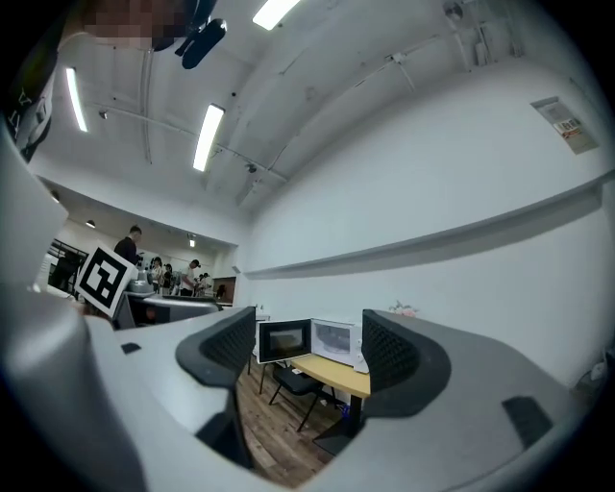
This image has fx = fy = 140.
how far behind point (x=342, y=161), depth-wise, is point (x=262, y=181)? 1.03 metres
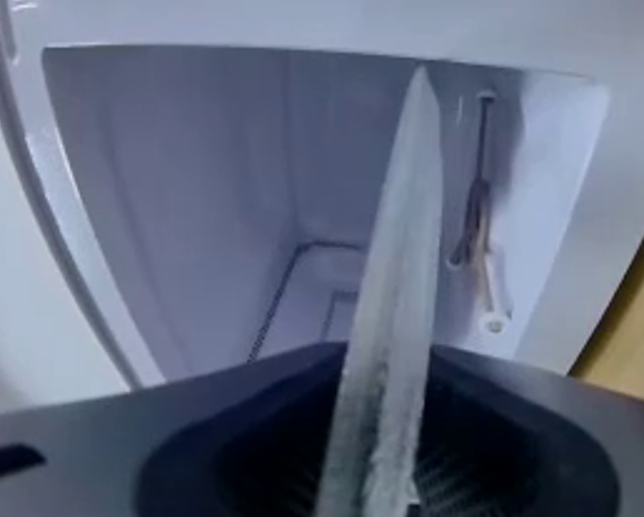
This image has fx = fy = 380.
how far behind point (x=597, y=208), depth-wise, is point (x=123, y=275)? 0.08 metres
